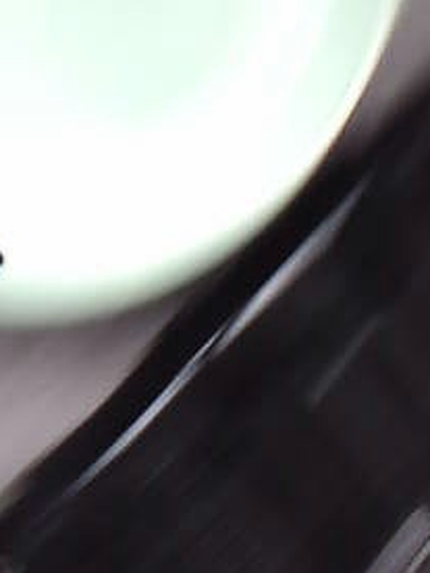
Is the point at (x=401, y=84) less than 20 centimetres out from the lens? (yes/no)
No.
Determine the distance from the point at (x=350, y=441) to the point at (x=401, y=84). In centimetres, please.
About 11 centimetres.
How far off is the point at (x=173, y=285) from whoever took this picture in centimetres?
About 27 centimetres.
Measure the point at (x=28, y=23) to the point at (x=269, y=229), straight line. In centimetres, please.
About 9 centimetres.
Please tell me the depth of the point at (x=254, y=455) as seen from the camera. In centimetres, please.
About 26 centimetres.
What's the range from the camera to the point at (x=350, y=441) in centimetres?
About 28 centimetres.
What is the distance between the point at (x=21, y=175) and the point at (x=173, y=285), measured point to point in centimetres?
About 5 centimetres.
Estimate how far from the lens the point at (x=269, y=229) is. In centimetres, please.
About 28 centimetres.
